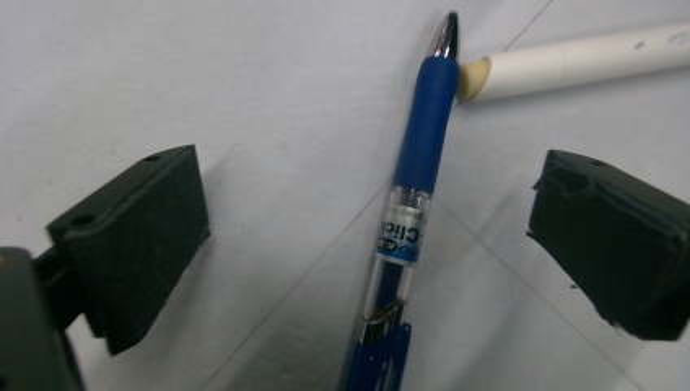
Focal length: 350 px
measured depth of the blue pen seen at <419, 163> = 9cm.
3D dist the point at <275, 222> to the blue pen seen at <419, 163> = 4cm.
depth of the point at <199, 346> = 10cm.
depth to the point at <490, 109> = 11cm.
